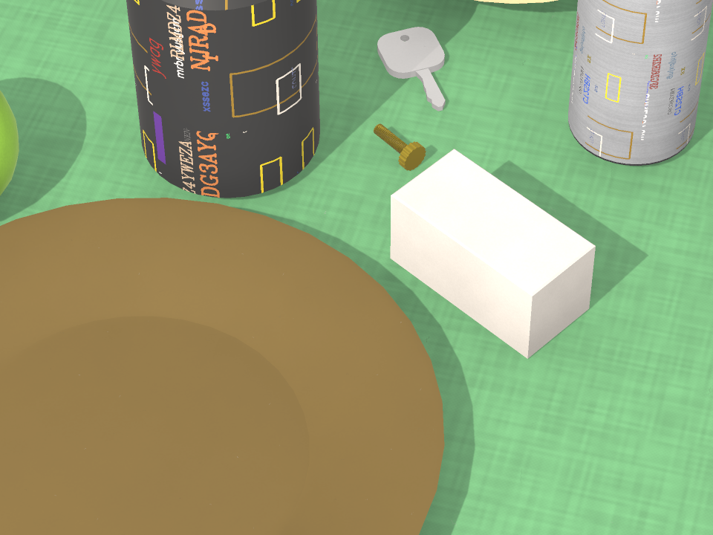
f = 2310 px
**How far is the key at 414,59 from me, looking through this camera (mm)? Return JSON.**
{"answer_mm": 997}

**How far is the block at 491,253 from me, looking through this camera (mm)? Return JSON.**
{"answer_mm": 875}

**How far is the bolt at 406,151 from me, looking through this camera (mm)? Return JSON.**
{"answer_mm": 949}

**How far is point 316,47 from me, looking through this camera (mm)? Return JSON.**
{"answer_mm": 922}

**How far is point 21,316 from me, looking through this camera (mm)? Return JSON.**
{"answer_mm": 895}

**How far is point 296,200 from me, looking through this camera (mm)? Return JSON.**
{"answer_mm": 946}

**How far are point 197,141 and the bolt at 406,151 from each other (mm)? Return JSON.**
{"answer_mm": 90}

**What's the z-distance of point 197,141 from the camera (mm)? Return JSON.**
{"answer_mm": 917}

